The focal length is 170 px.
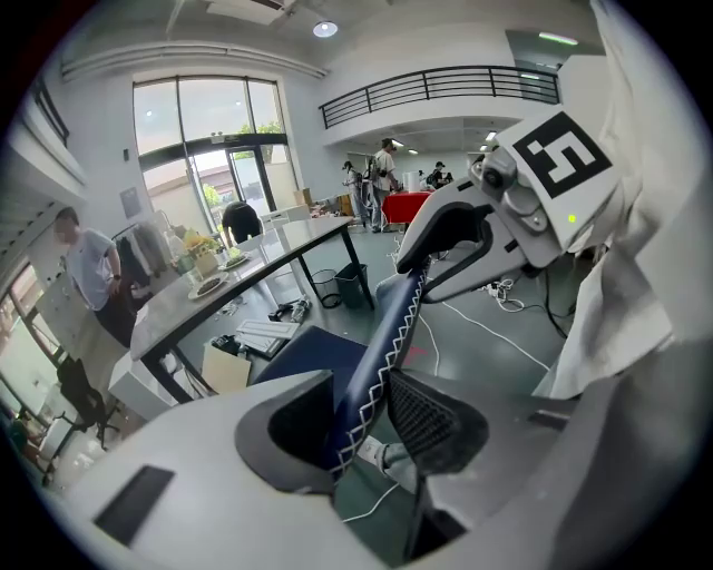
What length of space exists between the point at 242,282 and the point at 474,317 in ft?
4.69

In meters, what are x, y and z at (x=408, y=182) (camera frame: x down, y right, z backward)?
(-1.271, 0.613, -1.836)

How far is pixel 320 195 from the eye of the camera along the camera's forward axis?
4630mm

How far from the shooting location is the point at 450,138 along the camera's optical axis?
13.732ft

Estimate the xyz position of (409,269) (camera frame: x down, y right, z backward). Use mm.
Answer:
(-16, 54, -174)

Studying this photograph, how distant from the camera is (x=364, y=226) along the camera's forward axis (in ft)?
12.72

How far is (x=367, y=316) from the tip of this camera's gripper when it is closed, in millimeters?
1238

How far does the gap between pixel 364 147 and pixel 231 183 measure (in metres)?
5.28

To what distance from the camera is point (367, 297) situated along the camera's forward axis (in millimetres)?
1320

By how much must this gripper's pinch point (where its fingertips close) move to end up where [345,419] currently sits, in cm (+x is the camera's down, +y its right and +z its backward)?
(2.3, -1.5, 3.0)

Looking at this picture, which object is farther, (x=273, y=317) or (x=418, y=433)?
(x=273, y=317)

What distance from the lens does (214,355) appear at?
944mm

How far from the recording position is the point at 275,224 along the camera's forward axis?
10.774 ft

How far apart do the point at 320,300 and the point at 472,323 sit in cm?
132.4

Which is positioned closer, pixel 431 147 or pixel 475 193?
pixel 475 193

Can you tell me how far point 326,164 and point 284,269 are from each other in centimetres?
471.6

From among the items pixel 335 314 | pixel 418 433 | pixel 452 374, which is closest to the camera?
pixel 418 433

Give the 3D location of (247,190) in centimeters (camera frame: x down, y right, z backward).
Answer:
(-220.7, -259.1, -321.2)

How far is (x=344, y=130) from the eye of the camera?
374.1cm

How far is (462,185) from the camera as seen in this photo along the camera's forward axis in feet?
0.42

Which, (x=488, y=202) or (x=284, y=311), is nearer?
(x=488, y=202)

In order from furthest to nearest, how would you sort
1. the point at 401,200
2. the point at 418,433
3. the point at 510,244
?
1. the point at 401,200
2. the point at 510,244
3. the point at 418,433

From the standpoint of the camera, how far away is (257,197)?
3.46 metres

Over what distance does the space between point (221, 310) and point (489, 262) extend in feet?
8.25

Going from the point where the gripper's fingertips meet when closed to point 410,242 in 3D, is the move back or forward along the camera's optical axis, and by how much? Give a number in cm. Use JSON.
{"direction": "forward", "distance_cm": 5.2}

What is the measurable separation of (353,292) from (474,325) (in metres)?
0.95

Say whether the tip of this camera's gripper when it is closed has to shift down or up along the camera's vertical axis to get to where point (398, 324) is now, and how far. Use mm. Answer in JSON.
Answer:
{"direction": "up", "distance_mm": 24}
